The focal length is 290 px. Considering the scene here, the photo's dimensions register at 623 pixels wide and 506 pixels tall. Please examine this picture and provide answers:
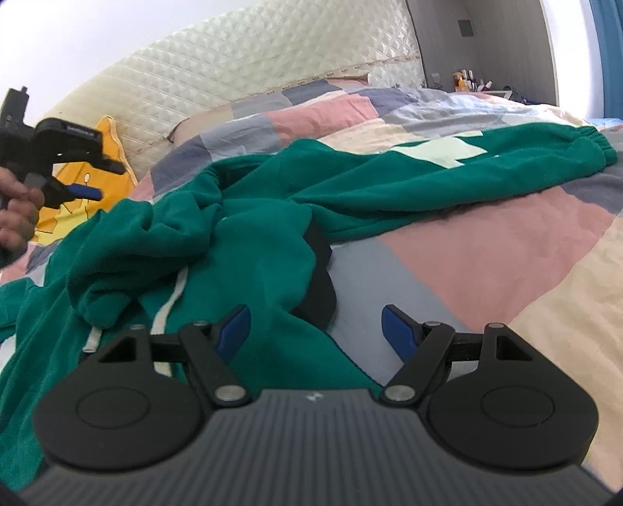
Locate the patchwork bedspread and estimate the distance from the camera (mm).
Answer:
[487,265], 207 mm

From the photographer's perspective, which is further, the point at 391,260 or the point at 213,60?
the point at 213,60

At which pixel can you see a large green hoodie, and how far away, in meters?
(241, 234), 0.258 meters

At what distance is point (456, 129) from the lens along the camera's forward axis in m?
0.485

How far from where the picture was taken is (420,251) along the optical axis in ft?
0.818

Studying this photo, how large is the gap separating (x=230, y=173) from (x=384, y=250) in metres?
0.300

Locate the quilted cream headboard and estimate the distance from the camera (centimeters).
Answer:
(234, 82), 86.0 centimeters

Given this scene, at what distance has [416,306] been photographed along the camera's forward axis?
197mm

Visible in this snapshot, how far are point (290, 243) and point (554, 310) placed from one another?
0.680 ft

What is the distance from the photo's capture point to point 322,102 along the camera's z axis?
0.663 metres

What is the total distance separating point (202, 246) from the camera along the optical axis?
0.269 meters

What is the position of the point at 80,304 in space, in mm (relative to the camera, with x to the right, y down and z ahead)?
(-223, 61, 201)

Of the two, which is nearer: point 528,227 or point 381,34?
point 528,227

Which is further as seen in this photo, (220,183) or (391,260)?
(220,183)

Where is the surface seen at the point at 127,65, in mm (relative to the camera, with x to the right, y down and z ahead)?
(-677, -629, 727)

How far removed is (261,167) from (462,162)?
11.68 inches

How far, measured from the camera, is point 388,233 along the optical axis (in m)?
0.287

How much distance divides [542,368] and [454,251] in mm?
195

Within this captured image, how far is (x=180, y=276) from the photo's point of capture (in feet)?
0.810

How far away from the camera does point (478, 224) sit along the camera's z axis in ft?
0.843
